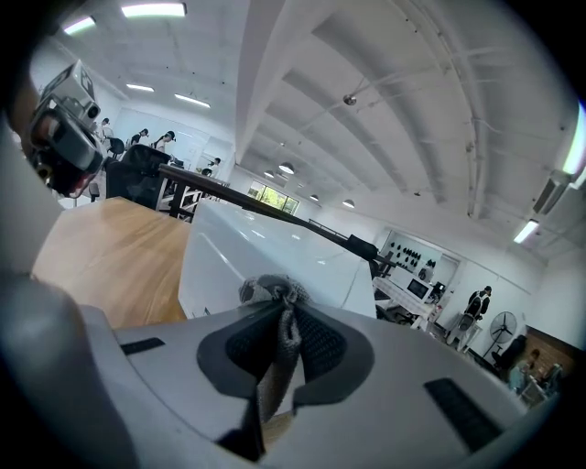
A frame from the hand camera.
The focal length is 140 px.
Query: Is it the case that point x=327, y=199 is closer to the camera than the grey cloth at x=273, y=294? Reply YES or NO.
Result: NO
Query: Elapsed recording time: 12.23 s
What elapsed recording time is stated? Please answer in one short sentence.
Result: The stated elapsed recording time is 12.23 s.
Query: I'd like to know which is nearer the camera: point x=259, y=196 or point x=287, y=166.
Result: Point x=287, y=166
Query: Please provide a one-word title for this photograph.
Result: Workspace
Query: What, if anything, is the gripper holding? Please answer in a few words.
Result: A piece of grey fabric
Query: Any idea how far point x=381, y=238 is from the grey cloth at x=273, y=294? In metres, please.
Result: Roughly 6.08 meters
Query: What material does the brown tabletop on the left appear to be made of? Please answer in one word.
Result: Wood
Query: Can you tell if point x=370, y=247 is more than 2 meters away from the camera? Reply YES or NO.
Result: NO
